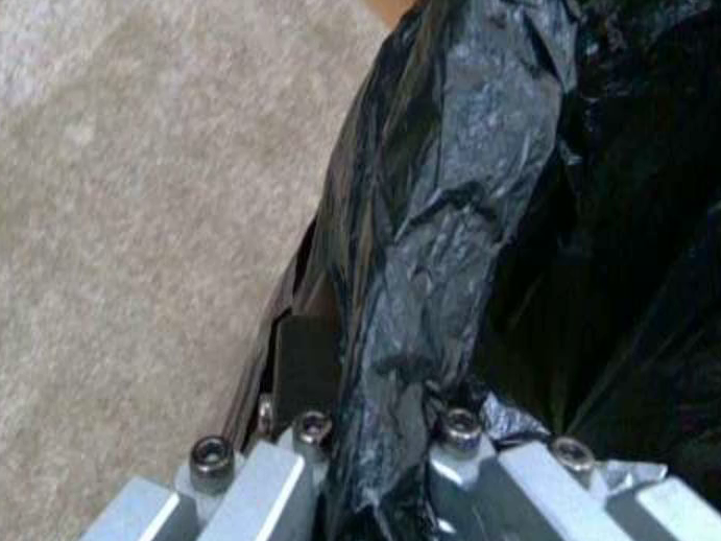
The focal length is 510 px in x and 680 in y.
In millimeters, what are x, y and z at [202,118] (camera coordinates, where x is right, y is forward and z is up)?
(-135, 430, 97)

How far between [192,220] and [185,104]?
0.274ft

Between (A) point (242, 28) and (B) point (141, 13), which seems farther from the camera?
(A) point (242, 28)

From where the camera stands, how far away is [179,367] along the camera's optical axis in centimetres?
35.2

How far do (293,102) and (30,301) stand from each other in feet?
0.872

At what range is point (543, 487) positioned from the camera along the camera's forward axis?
0.084 meters

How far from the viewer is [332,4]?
0.559 m

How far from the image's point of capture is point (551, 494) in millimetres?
83

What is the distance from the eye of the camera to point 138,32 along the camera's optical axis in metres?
0.425

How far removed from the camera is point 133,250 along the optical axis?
1.189ft

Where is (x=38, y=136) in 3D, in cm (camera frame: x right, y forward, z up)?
(-23.6, 35.3, 7.4)

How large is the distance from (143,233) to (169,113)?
89 mm

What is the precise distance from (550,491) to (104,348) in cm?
32.1

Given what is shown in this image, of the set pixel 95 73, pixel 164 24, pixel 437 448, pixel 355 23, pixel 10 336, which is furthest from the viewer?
pixel 355 23

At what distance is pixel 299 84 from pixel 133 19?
0.511 ft

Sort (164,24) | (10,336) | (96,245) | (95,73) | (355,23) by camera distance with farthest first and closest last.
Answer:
(355,23), (164,24), (95,73), (96,245), (10,336)

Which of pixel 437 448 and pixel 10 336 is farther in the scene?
pixel 10 336

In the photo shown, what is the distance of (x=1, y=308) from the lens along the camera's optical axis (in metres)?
0.306

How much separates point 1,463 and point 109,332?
88 millimetres

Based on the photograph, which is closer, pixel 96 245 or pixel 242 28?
pixel 96 245

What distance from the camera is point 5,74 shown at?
35.6 centimetres

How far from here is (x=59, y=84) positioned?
0.375 m

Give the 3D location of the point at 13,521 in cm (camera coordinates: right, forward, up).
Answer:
(-20.4, 27.4, -11.1)
